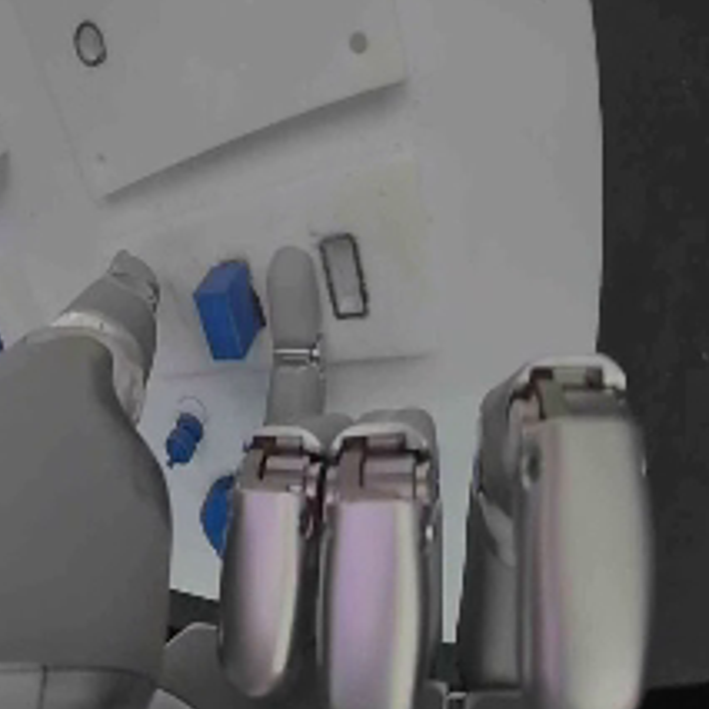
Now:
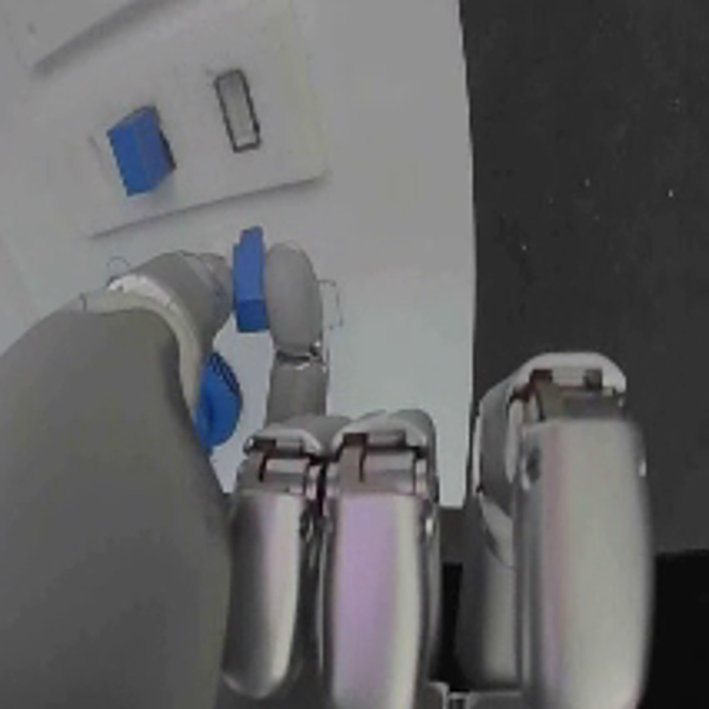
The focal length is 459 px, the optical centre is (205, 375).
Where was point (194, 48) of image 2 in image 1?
[297, 204]
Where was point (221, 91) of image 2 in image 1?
[326, 254]
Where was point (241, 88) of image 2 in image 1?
[350, 253]
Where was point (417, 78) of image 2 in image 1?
[548, 252]
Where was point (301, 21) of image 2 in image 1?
[422, 181]
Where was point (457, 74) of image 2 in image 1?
[591, 250]
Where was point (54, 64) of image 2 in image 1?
[127, 197]
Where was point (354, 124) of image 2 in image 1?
[473, 298]
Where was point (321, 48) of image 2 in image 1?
[443, 213]
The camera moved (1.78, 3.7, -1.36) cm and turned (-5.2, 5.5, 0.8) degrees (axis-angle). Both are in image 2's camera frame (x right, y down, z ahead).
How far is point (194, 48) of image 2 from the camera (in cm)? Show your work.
Same point in image 1: (297, 204)
Lens distortion: too large to triangulate
Depth ≈ 14.1 cm
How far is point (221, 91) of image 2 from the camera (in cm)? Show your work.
Same point in image 1: (326, 254)
Lens distortion: too large to triangulate
Depth ≈ 14.6 cm
